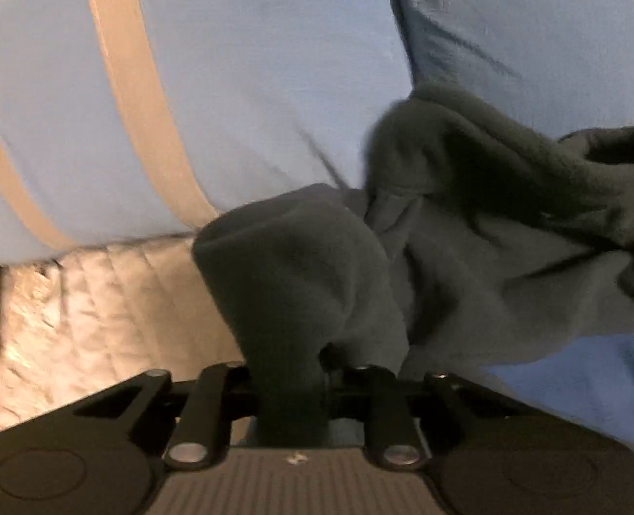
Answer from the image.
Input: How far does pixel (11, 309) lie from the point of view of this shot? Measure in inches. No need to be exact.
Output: 15 inches
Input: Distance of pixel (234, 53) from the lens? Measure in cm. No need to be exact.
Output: 20 centimeters
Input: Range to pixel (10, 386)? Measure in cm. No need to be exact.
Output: 33 centimeters
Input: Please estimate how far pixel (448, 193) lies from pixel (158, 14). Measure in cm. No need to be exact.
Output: 22 centimeters
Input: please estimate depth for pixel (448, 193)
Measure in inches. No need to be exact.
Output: 8 inches
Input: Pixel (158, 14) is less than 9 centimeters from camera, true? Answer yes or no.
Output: no
